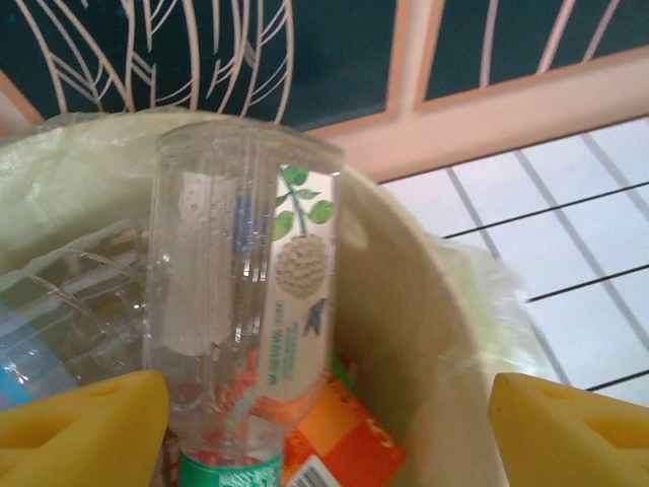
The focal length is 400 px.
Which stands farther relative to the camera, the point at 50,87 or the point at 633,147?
the point at 633,147

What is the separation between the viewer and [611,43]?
17.34 inches

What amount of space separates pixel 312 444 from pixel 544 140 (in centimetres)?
53.7

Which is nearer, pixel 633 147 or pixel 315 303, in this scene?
pixel 315 303

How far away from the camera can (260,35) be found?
0.32 metres

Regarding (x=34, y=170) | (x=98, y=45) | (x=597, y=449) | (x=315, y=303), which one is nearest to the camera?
(x=597, y=449)

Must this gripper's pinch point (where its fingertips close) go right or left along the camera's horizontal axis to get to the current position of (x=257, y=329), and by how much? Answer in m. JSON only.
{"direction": "left", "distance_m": 0.023}

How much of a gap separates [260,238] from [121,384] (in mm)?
61

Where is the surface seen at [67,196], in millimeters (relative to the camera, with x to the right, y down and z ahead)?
(-127, -25, 198)

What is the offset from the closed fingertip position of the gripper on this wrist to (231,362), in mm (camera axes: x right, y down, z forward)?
(-31, 4, 38)

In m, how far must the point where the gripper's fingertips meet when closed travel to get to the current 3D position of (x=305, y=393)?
0.05

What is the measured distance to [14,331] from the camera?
14.9cm

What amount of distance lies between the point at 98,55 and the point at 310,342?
28.9 cm

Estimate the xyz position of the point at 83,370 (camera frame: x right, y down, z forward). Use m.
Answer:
(-0.092, 0.048, 0.153)

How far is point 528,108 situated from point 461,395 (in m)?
0.48

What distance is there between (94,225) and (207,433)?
0.14 m

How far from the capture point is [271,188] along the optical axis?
0.429 ft

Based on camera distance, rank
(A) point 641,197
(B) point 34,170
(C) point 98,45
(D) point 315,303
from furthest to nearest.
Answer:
(A) point 641,197
(C) point 98,45
(B) point 34,170
(D) point 315,303

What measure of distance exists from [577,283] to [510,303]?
1.259 ft

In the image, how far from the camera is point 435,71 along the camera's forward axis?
404 millimetres

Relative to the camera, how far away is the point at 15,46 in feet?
0.91

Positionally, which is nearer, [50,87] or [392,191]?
[50,87]

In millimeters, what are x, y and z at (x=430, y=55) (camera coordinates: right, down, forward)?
(104, -184, 385)

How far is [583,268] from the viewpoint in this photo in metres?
0.45

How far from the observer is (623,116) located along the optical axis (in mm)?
562

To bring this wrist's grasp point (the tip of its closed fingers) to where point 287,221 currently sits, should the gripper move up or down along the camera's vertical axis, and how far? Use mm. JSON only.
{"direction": "up", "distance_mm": 42}

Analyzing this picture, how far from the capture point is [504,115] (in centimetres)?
49.0
